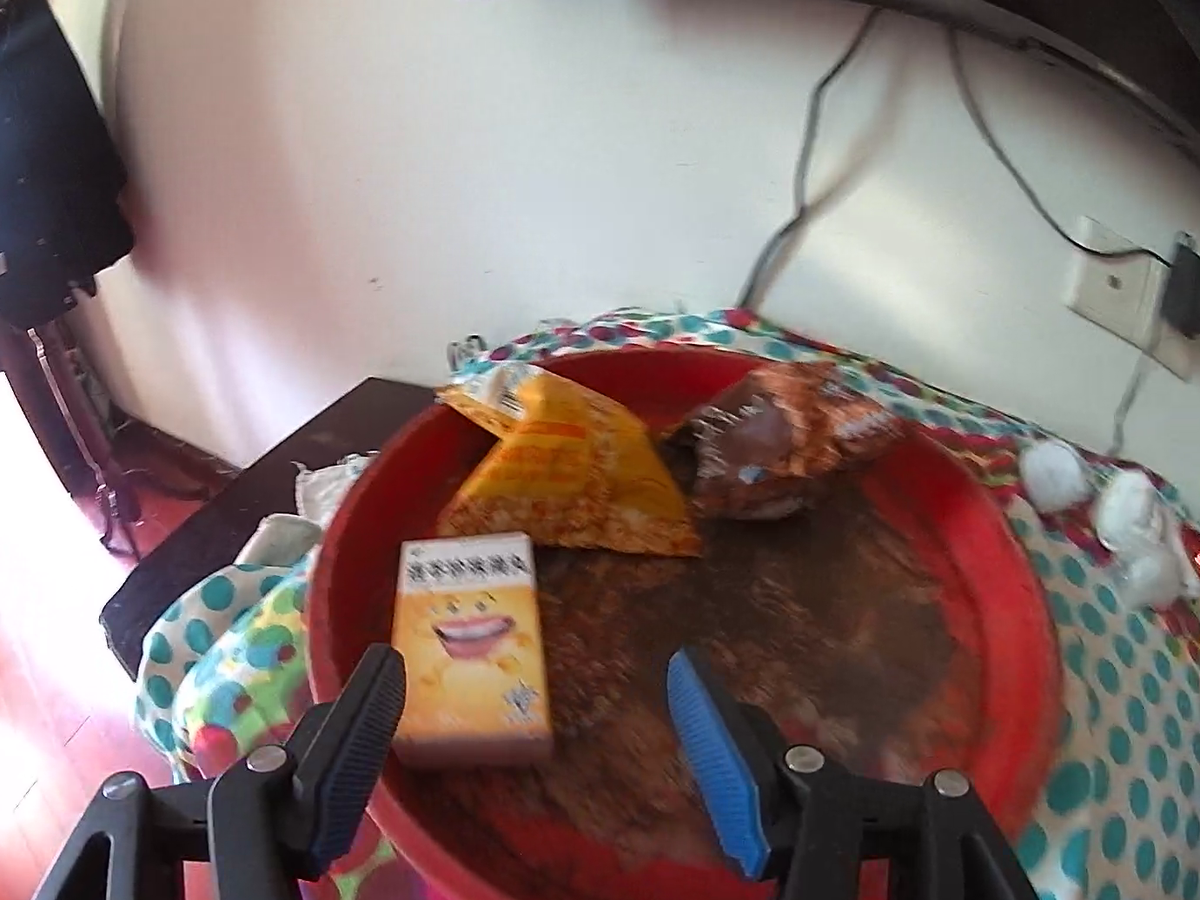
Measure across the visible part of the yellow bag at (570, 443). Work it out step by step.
Actual size ≈ 7.3 cm
Opposite edges: (562, 545), (576, 383)
Size in the image = √((576 − 562)² + (545 − 383)²) = 163 px
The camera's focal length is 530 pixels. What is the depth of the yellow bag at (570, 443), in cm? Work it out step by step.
Depth = focal length × actual size / size in the image = 530 × 7.3 / 163 = 23.7 cm
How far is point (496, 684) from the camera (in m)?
0.162
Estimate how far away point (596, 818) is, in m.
0.154
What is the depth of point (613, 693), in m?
0.190
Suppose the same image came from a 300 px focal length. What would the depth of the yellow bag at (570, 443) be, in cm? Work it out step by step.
Depth = focal length × actual size / size in the image = 300 × 7.3 / 163 = 13.4 cm
